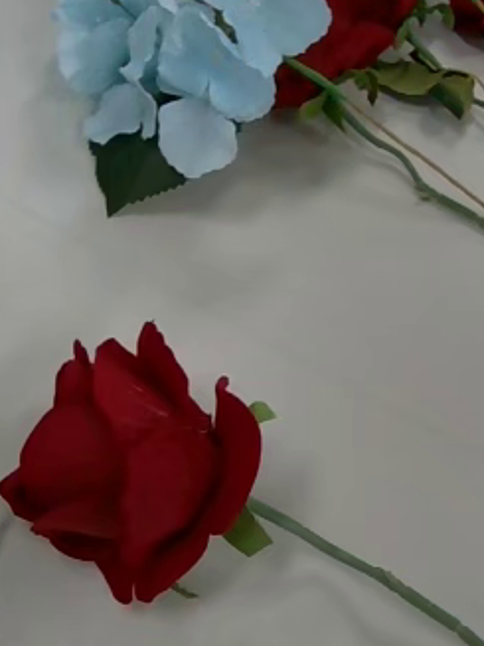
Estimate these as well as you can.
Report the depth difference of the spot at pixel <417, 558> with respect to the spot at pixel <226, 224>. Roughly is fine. Estimated -0.09 meters.
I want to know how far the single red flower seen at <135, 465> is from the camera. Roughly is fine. Roughly 0.24 meters.
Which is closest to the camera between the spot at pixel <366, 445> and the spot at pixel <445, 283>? The spot at pixel <366, 445> is in front.
